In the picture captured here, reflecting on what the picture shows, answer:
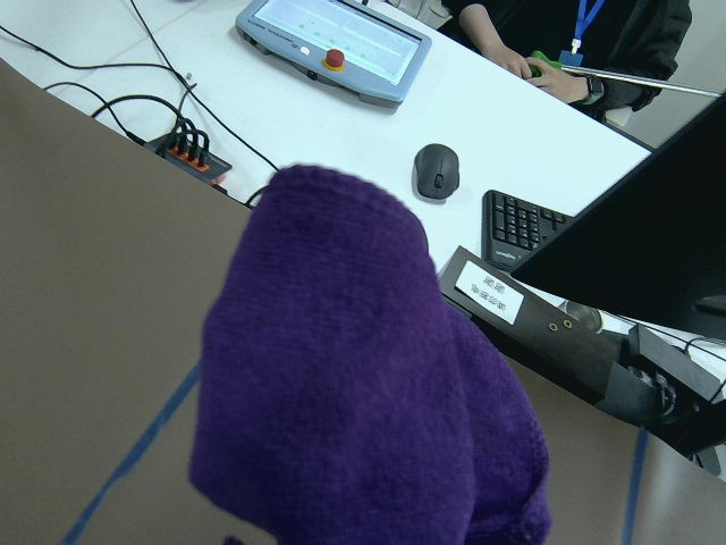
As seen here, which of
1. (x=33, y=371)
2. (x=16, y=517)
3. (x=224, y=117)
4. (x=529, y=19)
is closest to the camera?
(x=16, y=517)

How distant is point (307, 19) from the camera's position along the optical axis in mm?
889

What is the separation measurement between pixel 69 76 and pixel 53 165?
0.277 meters

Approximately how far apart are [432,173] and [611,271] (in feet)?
1.110

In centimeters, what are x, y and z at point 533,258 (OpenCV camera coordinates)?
(16.8, -1.2, 52.2)

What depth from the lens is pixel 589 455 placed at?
507 millimetres

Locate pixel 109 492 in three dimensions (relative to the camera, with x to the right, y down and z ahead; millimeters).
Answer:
(-183, 159, 375)

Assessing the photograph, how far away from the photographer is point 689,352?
29.33 inches

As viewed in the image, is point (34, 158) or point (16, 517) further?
point (34, 158)

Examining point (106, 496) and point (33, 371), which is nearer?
point (106, 496)

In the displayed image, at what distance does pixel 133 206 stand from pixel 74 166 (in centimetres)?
7.2

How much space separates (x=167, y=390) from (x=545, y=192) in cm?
68.0

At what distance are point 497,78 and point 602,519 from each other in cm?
80.6

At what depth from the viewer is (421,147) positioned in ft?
2.758

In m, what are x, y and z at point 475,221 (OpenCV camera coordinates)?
(0.167, -0.073, 0.785)

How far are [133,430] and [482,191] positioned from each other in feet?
2.004

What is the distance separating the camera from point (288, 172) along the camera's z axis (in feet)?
0.460

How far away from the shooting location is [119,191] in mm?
511

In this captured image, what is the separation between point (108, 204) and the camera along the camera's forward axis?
0.499 meters

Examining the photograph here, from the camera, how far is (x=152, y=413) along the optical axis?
412 mm

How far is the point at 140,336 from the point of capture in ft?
1.449

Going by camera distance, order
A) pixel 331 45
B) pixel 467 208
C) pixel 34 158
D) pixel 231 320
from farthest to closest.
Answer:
pixel 331 45
pixel 467 208
pixel 34 158
pixel 231 320

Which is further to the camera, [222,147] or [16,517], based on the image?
[222,147]
